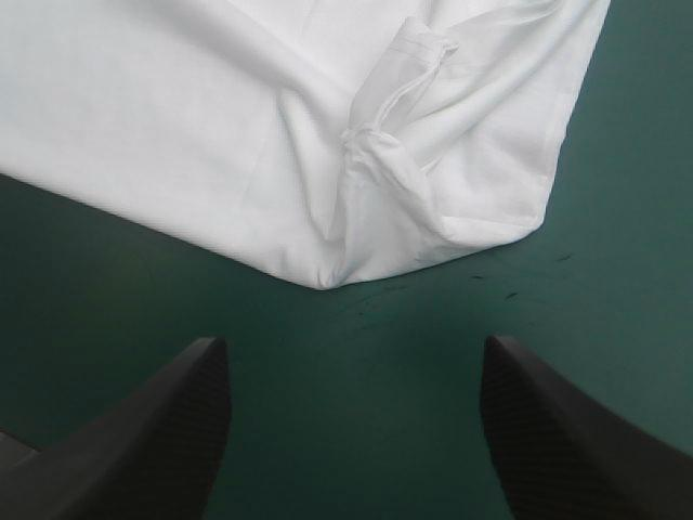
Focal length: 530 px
| the T-shirt at pixel (216, 131) offset from the jaw tips along pointing direction | 21.9 cm |
| lateral correction for the T-shirt at pixel (216, 131) | left |
